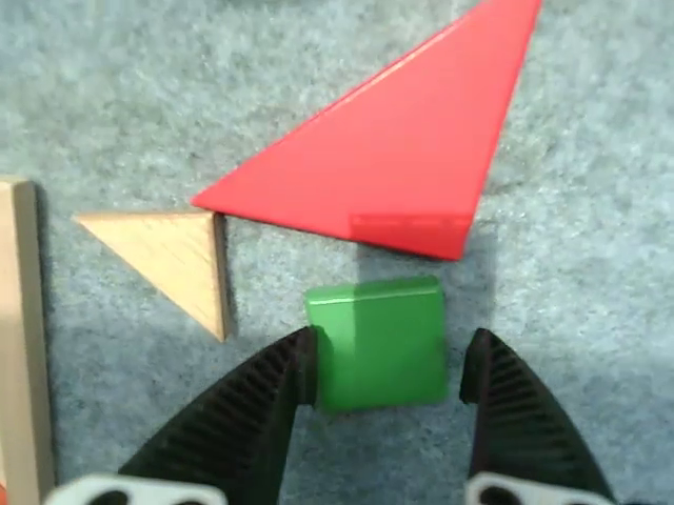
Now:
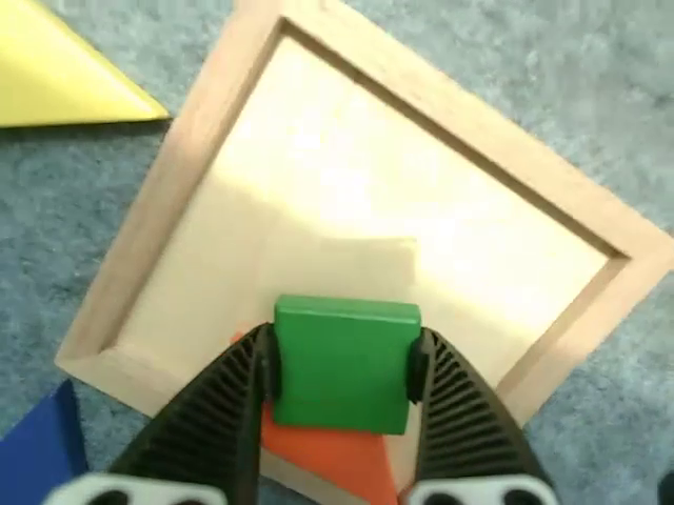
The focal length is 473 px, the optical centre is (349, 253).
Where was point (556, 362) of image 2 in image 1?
[8, 334]
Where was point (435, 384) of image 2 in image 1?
on the gripper
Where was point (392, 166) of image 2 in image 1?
out of view
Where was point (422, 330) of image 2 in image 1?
on the gripper
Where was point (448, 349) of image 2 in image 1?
on the gripper
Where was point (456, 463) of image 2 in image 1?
on the gripper
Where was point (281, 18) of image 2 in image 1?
out of view
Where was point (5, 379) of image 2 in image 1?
out of view
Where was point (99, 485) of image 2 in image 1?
on the gripper
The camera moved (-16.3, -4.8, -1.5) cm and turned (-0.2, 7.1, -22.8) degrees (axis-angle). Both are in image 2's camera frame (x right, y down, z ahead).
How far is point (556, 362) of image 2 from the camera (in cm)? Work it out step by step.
In image 1: (8, 334)
Lens distortion: small
Without the rotation = (8, 334) rotated by (0.2, -7.1, 22.8) degrees = (-94, 175)
Parallax in x = -94 - 556 = -650 px
Pixels from centre = -94 - 349 = -443 px
Depth = (focal length * move right - pixels from centre * move ahead) / parallax = (473 * (-16.3) - (-443) * (-1.5)) / (-650) = (-7709.9 - 664.5) / (-650) = -8374.4 / (-650) = 12.9 cm
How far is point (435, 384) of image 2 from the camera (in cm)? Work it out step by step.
In image 1: it moves with the camera, so can't triangulate
Estimated depth: about 9.8 cm
